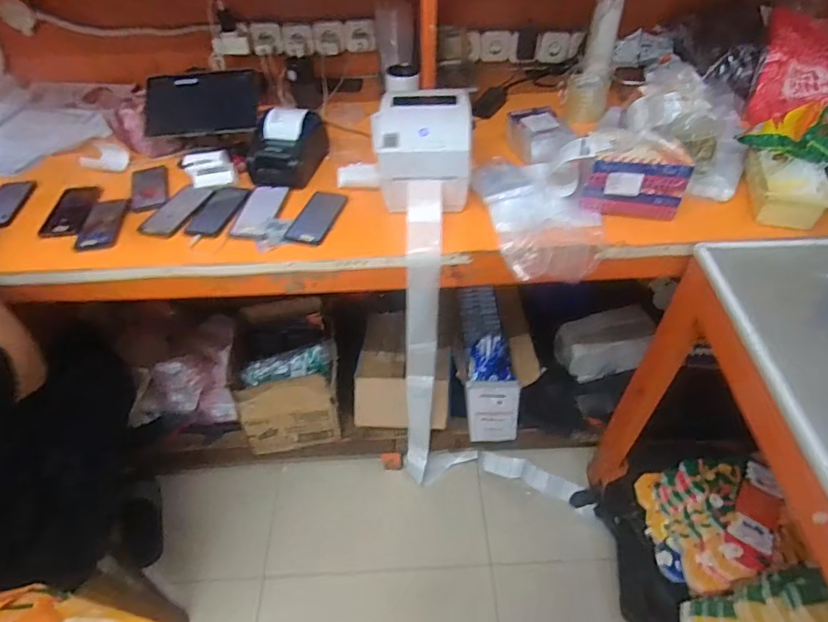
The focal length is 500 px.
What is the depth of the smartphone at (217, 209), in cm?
101.4
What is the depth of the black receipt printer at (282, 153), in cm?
108.5
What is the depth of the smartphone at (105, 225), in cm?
99.8
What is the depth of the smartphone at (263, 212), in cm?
100.1
